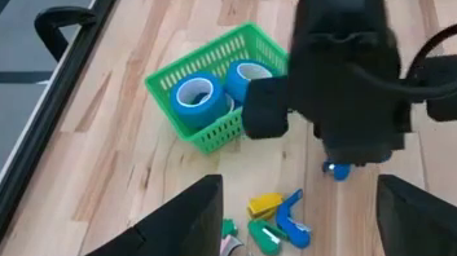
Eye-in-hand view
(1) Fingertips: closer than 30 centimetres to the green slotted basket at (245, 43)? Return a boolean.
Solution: false
